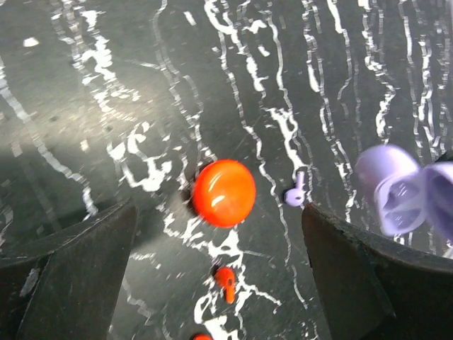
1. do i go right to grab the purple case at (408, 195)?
Yes
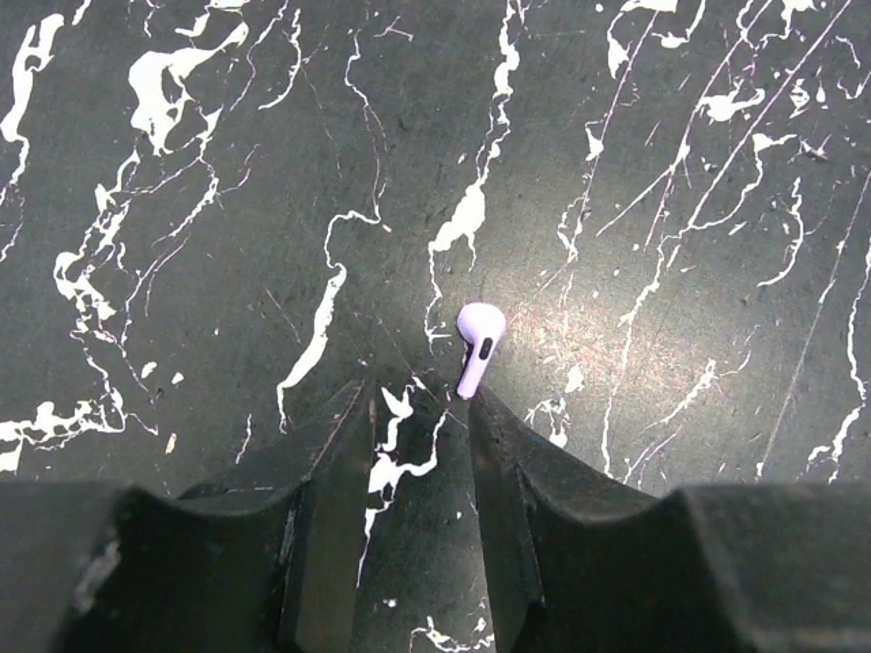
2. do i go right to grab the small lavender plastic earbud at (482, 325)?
Yes
